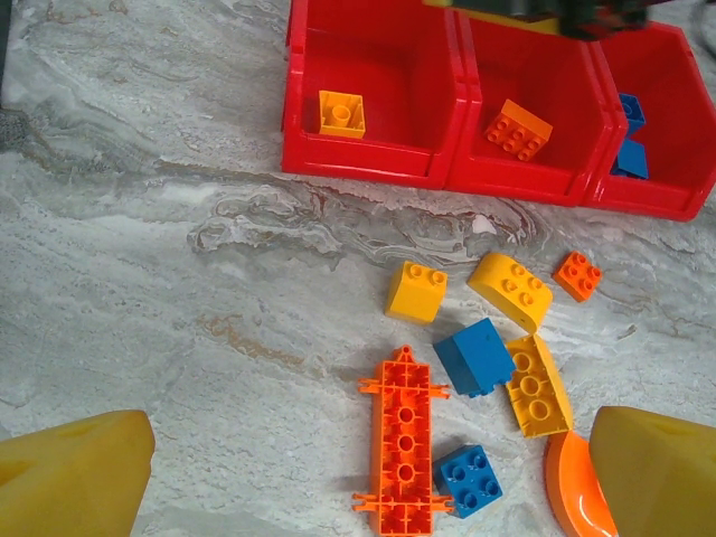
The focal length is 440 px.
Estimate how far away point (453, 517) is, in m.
0.271
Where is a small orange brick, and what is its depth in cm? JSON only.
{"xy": [577, 275], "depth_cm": 35.1}
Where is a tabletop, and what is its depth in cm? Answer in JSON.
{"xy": [168, 292], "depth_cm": 27.6}
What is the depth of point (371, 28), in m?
0.391
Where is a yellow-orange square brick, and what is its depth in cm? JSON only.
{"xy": [341, 112], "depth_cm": 31.3}
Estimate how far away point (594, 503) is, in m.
0.282
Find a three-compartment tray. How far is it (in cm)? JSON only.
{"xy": [369, 168], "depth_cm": 31.2}
